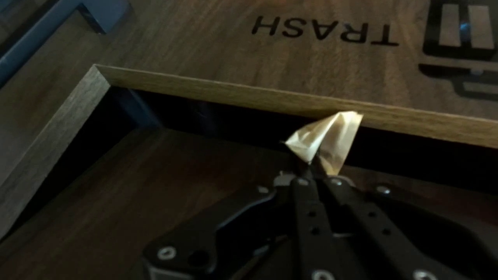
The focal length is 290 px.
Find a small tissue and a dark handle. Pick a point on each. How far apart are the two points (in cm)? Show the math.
Small tissue: at (336, 140), depth: about 14.6 cm
Dark handle: at (37, 41), depth: about 15.6 cm
Gap in the image plane: about 16.9 cm
Depth gap = 15.6 - 14.6 = 1.0 cm
Straight-line distance = sqrt(gap in the image plane^2 + depth gap^2) = sqrt(16.9^2 + 1.0^2) = 16.9 cm
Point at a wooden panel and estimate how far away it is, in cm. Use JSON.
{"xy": [218, 46], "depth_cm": 17.3}
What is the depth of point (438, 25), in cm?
15.5
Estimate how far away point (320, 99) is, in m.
0.143
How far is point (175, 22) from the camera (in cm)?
19.1
